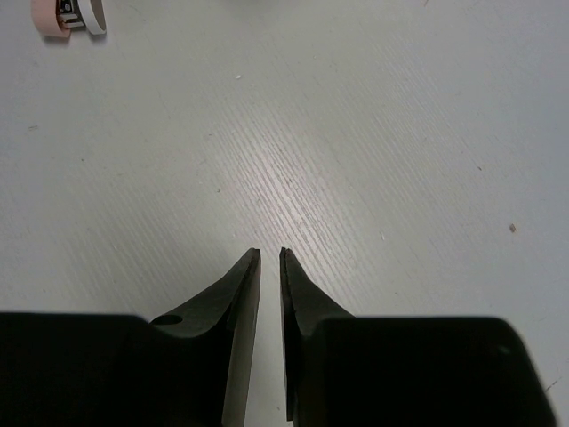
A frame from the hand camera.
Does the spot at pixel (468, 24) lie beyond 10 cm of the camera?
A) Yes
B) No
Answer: A
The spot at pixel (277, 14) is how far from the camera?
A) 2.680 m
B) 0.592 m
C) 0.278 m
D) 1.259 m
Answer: C
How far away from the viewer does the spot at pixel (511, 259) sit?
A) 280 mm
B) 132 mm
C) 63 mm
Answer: A
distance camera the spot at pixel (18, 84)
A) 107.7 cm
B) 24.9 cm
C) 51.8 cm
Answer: B
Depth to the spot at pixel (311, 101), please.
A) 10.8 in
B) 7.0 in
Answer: A
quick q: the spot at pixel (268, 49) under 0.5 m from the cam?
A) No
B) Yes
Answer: B
